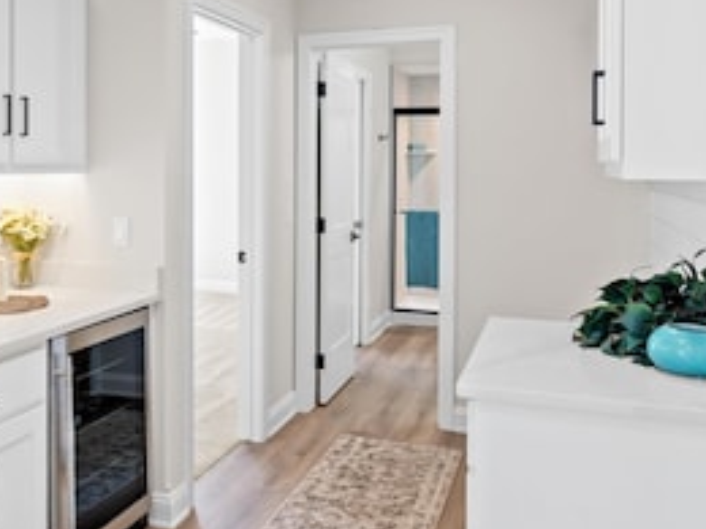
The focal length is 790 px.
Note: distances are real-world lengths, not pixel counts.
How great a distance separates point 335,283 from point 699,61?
3.45m

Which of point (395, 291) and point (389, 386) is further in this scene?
point (395, 291)

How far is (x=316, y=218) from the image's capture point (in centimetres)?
450

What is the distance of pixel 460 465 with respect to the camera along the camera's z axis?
3833mm

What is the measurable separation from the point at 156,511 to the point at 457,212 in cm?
209

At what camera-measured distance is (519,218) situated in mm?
4092

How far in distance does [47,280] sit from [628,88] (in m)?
2.28

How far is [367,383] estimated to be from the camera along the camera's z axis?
17.1ft

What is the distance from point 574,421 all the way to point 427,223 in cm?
545

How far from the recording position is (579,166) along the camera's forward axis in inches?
157

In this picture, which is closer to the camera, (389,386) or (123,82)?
(123,82)

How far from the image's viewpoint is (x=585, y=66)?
3.94m

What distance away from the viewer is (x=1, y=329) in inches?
89.5

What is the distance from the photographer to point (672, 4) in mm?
1635

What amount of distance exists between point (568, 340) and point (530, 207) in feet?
5.97

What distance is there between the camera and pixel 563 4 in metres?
3.92

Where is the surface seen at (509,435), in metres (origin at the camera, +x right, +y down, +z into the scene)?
(0.34, 0.37, 1.85)

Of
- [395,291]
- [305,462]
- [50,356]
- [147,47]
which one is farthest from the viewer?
[395,291]

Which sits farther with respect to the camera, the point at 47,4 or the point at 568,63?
the point at 568,63

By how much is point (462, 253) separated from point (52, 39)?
92.3 inches

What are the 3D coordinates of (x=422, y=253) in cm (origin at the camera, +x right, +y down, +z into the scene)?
(59, -12, 726)

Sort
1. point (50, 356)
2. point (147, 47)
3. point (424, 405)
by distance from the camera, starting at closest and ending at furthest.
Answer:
point (50, 356) → point (147, 47) → point (424, 405)

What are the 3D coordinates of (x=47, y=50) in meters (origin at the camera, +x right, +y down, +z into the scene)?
(-1.10, -0.77, 2.66)
